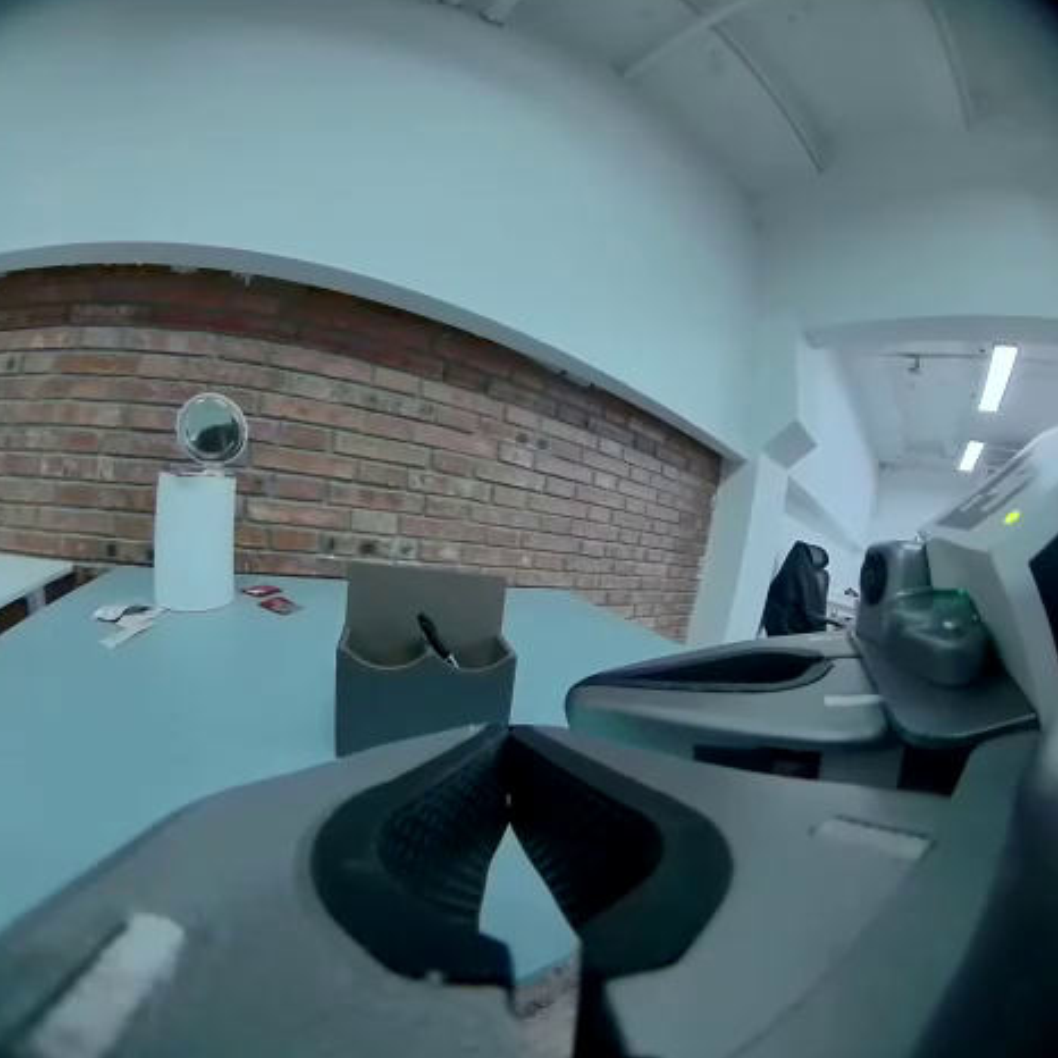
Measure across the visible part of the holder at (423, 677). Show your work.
Physical size: about 15.0 cm
Edge pixels: (336, 658), (513, 665)
Apparent size = sqrt((513 - 336)^2 + (665 - 658)^2) = 177 px
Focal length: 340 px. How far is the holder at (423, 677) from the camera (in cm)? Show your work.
Distance = focal length * physical size / apparent size = 340 * 15.0 / 177 = 28.8 cm
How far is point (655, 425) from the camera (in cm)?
114.2
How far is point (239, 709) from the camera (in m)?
0.27
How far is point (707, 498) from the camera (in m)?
1.39
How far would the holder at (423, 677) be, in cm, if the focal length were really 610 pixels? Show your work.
Distance = focal length * physical size / apparent size = 610 * 15.0 / 177 = 51.7 cm
